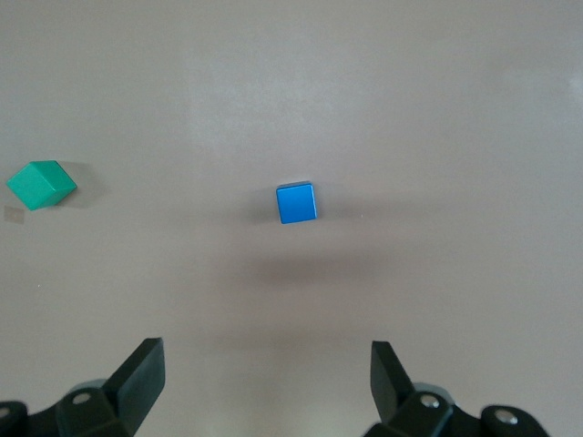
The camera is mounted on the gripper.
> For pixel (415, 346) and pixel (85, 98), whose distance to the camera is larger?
Pixel (415, 346).
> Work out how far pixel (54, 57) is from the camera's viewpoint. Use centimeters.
Approx. 48.5 cm.
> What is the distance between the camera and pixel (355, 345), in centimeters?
Approx. 57.6 cm.
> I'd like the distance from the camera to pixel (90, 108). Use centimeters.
Approx. 49.9 cm.
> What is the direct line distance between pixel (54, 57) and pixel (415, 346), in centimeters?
Approx. 69.3 cm.
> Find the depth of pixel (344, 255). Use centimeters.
Approx. 54.4 cm.
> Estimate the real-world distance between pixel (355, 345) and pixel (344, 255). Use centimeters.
Approx. 15.6 cm.
